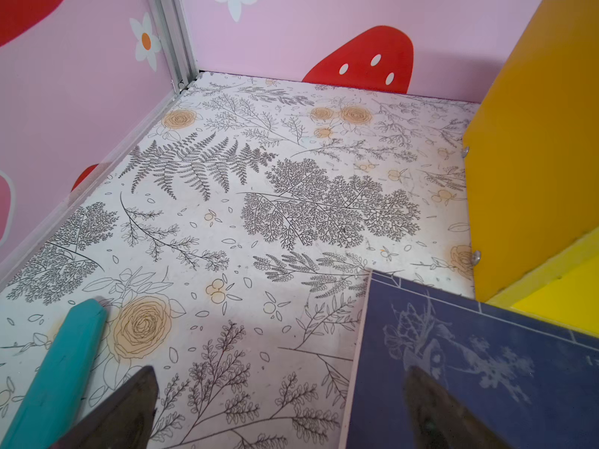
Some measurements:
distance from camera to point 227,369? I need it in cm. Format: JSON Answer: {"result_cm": 14.5}
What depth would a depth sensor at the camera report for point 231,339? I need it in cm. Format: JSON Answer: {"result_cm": 15.5}
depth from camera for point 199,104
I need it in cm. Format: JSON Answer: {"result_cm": 32.8}
